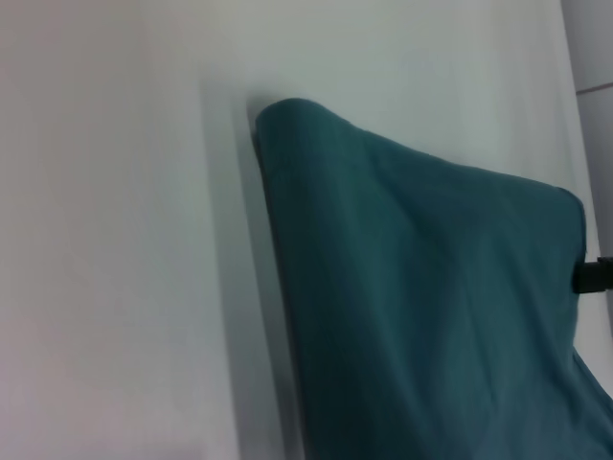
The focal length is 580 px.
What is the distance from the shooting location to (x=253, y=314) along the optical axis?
0.20 m

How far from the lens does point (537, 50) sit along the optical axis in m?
0.58

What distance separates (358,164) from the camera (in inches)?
9.64

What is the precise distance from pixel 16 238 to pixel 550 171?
518 mm

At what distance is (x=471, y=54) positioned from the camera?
1.375 ft

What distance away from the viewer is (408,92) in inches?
12.78

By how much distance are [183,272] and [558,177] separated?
0.50 metres

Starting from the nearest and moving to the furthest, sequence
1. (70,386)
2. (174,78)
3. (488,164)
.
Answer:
(70,386), (174,78), (488,164)

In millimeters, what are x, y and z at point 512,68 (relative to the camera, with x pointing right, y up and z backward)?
(180, 140, -498)

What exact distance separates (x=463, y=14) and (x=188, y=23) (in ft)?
0.92

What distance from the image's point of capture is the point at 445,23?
385mm

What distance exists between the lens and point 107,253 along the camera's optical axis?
0.515 ft

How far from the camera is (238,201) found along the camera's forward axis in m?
0.20

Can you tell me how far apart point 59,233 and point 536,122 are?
0.49 metres

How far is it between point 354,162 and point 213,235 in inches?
3.08

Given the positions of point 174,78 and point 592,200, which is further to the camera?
point 592,200

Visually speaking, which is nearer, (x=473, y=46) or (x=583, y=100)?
(x=473, y=46)

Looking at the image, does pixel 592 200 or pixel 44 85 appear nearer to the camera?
pixel 44 85

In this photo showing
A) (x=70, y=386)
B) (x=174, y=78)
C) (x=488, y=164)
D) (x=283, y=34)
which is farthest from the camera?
(x=488, y=164)

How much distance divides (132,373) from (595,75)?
73.2 cm

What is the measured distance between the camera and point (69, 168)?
0.498 feet

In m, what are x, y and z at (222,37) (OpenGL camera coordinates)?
(-0.027, 0.069, -0.207)

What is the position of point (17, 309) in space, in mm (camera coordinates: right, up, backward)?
(-65, -17, -136)
